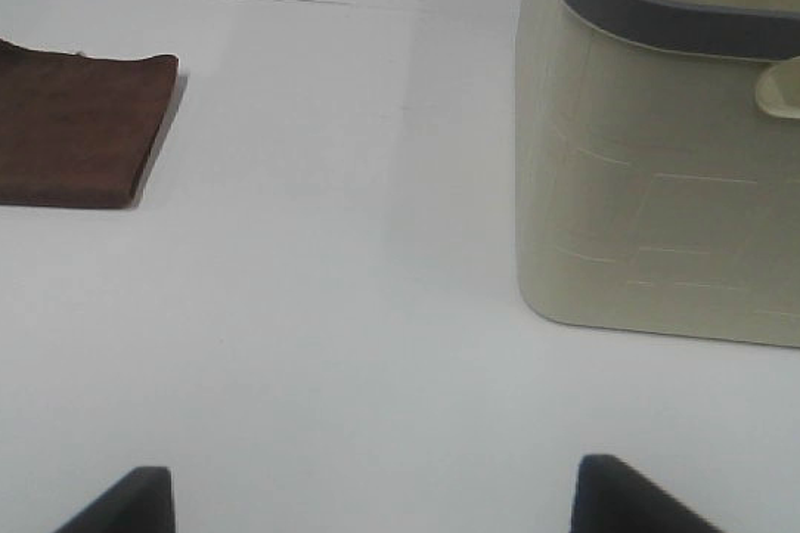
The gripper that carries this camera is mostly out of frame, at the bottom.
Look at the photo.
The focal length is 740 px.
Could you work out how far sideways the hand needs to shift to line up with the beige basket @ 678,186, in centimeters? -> right: 15.2 centimeters
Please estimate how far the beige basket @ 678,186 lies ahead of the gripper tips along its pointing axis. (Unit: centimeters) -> 24.8 centimeters
